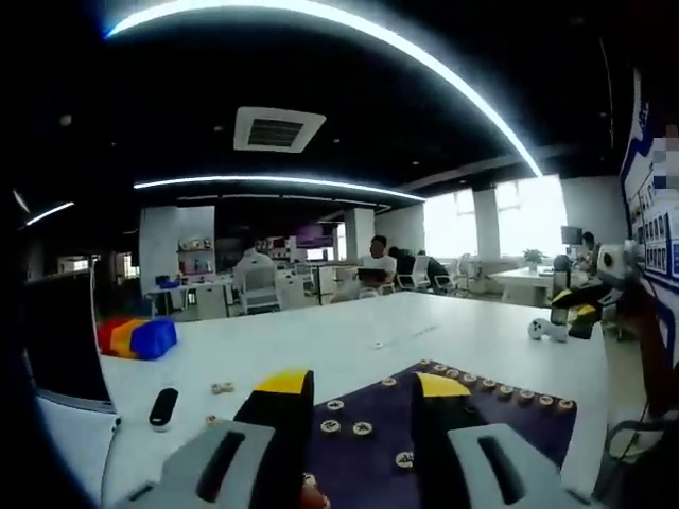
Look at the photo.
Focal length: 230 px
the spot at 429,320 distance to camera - 0.79 m.
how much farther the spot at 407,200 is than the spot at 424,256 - 2.02 m.
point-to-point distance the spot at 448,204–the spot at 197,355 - 5.84 m.
